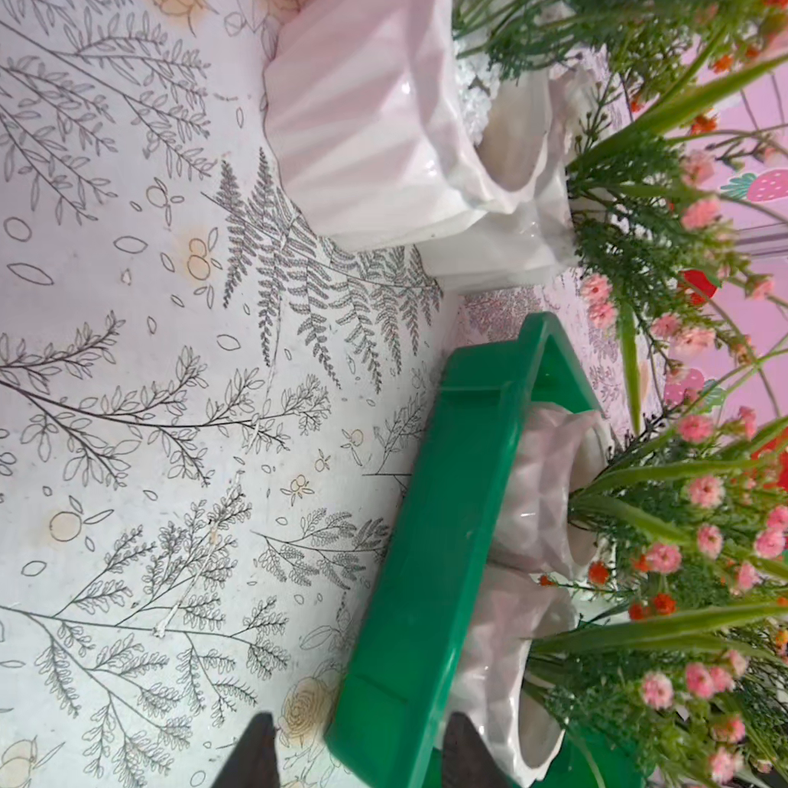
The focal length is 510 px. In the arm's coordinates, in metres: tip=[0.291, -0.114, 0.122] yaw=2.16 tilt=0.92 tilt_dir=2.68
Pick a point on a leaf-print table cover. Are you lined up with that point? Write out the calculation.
Leaf-print table cover: pixel (40, 415)
Going straight down, the gripper lands at: (112, 588)
Gap right in the picture ≈ -0.019 m
Gap up in the picture ≈ 0.054 m
Picture right, in the arm's axes = (cos(yaw), sin(yaw)) = (cos(2.16), sin(2.16)) = (-0.556, 0.831)
Picture up, in the arm's axes = (-sin(yaw), cos(yaw)) = (-0.831, -0.556)
Move = gap right × picture right + gap up × picture up = -0.019 × (-0.556, 0.831) + 0.054 × (-0.831, -0.556) = (-0.034, -0.046) m
Goal = tip + move = (0.291, -0.114) + (-0.034, -0.046) = (0.257, -0.160) m
Length of the move = √((-0.034)² + (-0.046)²) = 0.057 m
Lined up (within 0.02 m)? 0.057 ≥ 0.02, so no
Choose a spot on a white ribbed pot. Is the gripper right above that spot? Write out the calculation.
White ribbed pot: pixel (565, 444)
Going straight down, the gripper lands at: (112, 588)
Gap right in the picture ≈ 0.191 m
Gap up in the picture ≈ 0.037 m
Picture right, in the arm's axes = (cos(yaw), sin(yaw)) = (cos(2.16), sin(2.16)) = (-0.556, 0.831)
Picture up, in the arm's axes = (-sin(yaw), cos(yaw)) = (-0.831, -0.556)
Move = gap right × picture right + gap up × picture up = 0.191 × (-0.556, 0.831) + 0.037 × (-0.831, -0.556) = (-0.137, 0.138) m
Goal = tip + move = (0.291, -0.114) + (-0.137, 0.138) = (0.154, 0.024) m
Length of the move = √((-0.137)² + 0.138²) = 0.194 m
Lined up (within 0.02 m)? 0.194 ≥ 0.02, so no
